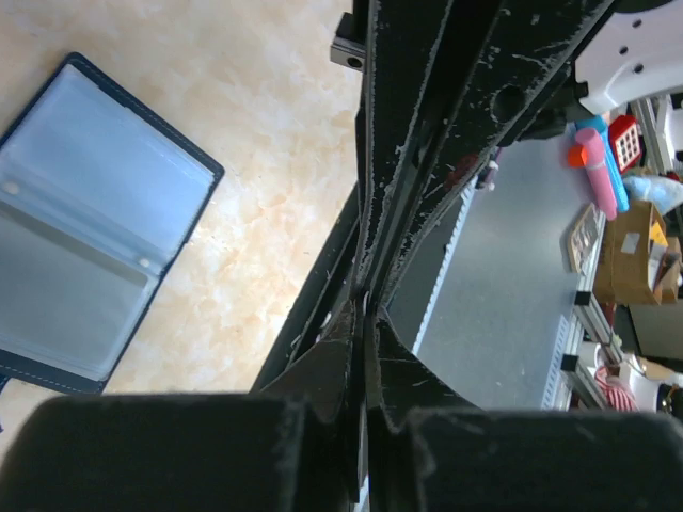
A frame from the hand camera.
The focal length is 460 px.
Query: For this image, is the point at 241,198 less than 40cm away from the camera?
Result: Yes
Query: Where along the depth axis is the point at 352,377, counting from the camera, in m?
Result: Roughly 0.088m
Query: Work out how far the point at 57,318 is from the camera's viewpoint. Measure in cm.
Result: Roughly 23.6cm
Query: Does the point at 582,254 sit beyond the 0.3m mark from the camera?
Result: Yes
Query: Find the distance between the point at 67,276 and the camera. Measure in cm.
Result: Roughly 24.0cm
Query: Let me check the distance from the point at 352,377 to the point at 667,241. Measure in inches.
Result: Roughly 147.6in
